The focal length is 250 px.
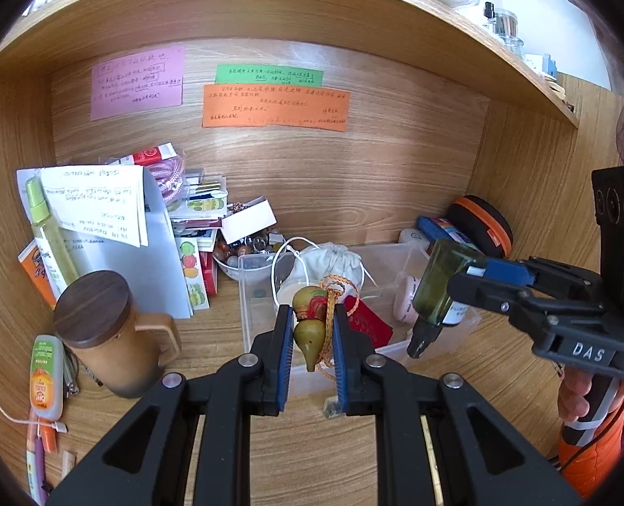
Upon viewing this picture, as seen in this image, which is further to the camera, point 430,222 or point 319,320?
point 430,222

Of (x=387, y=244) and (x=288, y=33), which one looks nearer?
(x=288, y=33)

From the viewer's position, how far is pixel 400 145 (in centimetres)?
38.9

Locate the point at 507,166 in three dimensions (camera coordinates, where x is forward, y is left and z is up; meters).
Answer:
(0.362, -0.381, 0.167)

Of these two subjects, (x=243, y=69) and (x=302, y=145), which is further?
(x=302, y=145)

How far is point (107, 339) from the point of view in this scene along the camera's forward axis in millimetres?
140

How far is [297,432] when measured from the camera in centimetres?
20.0

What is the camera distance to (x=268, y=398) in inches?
2.63

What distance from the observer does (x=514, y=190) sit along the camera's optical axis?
1.172 feet

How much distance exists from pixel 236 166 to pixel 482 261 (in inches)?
12.85

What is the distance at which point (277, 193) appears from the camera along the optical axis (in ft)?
1.253

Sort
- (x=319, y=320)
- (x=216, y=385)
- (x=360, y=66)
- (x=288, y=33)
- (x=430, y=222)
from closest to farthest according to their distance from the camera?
1. (x=216, y=385)
2. (x=319, y=320)
3. (x=288, y=33)
4. (x=360, y=66)
5. (x=430, y=222)

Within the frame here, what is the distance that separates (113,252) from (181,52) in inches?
10.41

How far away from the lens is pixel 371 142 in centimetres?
37.4

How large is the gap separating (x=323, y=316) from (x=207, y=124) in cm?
30.4

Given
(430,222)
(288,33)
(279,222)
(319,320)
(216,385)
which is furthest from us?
(430,222)

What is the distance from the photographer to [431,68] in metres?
0.289

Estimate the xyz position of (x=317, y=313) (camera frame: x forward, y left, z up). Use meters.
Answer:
(0.120, -0.003, -0.030)

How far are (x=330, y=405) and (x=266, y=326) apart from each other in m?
0.134

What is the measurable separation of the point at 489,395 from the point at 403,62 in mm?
497

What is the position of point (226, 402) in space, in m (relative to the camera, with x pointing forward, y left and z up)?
(0.059, 0.024, -0.042)

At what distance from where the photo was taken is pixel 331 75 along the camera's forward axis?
291 mm

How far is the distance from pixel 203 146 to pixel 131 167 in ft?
0.594
